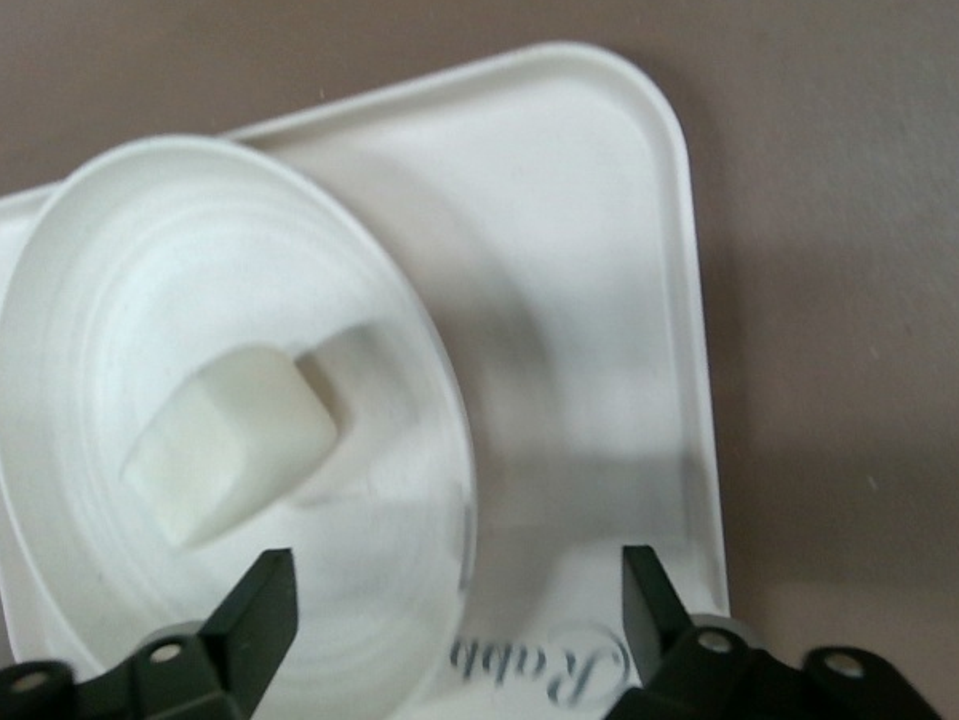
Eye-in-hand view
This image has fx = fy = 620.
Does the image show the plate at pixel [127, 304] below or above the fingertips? above
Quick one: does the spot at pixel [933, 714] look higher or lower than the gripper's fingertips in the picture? lower
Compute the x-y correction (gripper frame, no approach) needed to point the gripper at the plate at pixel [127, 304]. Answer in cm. 12.6 centimetres to the left, 6.5 centimetres up
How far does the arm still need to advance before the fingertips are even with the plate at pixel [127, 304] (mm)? 71 millimetres
